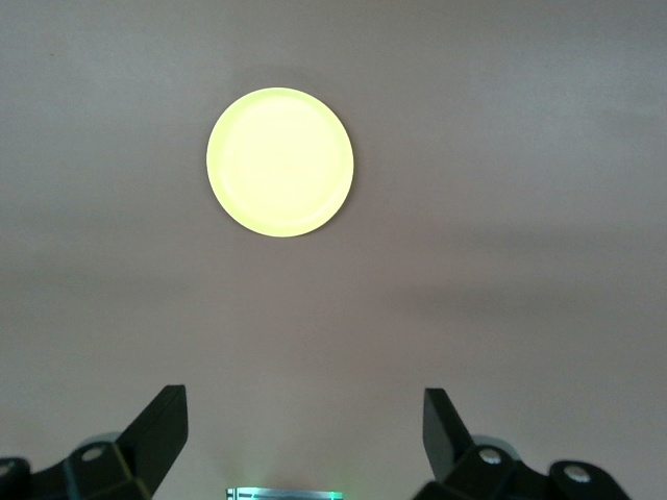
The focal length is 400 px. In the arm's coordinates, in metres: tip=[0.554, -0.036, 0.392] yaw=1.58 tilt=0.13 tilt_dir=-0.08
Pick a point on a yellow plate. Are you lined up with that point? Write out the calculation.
Yellow plate: pixel (278, 155)
Spot straight below the gripper: (328, 223)
Error right in the picture ≈ -0.062 m
Error up in the picture ≈ 0.091 m
Picture right, in the arm's axes = (cos(yaw), sin(yaw)) = (cos(1.58), sin(1.58)) = (-0.009, 1.000)
Picture up, in the arm's axes = (-sin(yaw), cos(yaw)) = (-1.000, -0.009)
Move = error right · picture right + error up · picture up = -0.062 · (-0.009, 1.000) + 0.091 · (-1.000, -0.009) = (-0.090, -0.063) m
Goal = tip + move = (0.554, -0.036) + (-0.090, -0.063) = (0.464, -0.099) m
Length of the move = √((-0.090)² + (-0.063)²) = 0.110 m
Lined up (within 0.02 m)? 0.110 ≥ 0.02, so no
